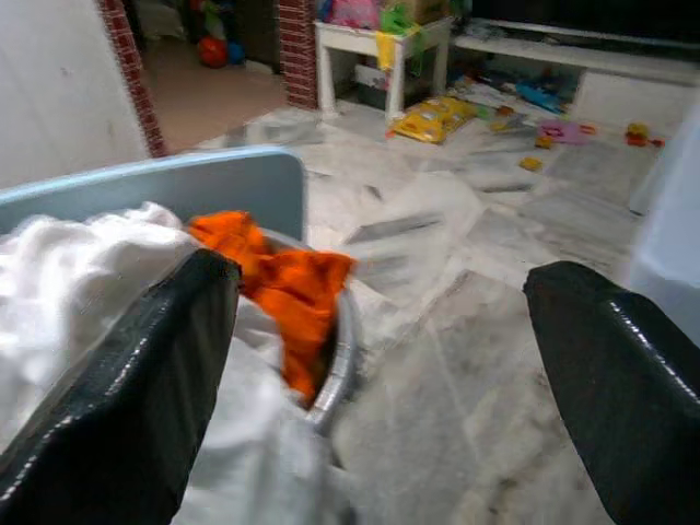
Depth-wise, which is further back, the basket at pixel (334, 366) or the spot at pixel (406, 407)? The more distant is the spot at pixel (406, 407).
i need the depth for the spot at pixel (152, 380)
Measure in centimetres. Roughly 6.1 centimetres.
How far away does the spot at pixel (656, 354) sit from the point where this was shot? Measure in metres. About 0.063 metres.
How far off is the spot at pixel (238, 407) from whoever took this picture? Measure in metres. It's 0.251 metres away.
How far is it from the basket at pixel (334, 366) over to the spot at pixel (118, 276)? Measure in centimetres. Just about 16.6 centimetres.
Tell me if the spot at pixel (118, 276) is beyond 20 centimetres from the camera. yes
